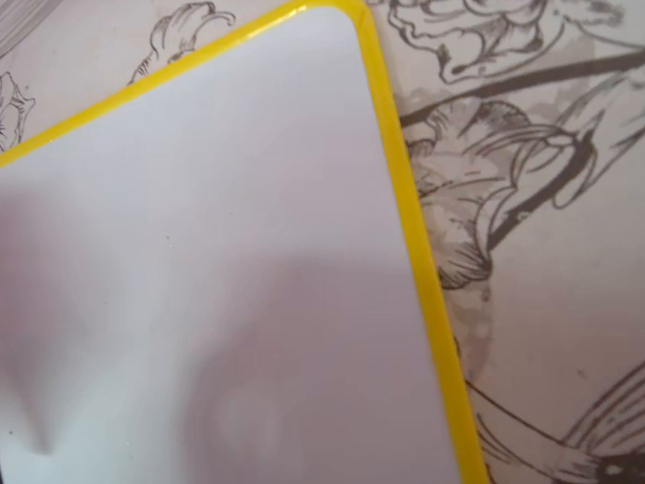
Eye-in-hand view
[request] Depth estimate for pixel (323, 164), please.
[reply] The depth is 5.4 in.
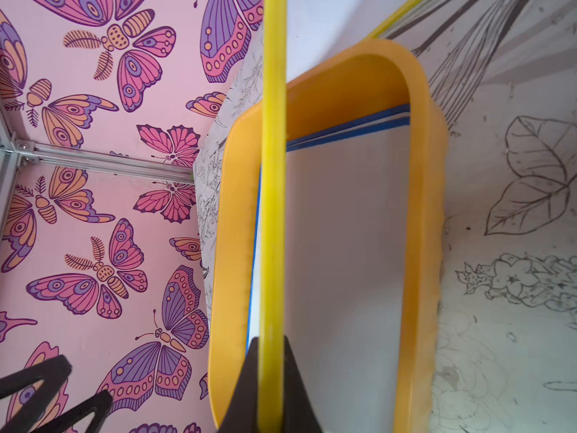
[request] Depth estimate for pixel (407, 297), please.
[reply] The depth is 5.0 in.
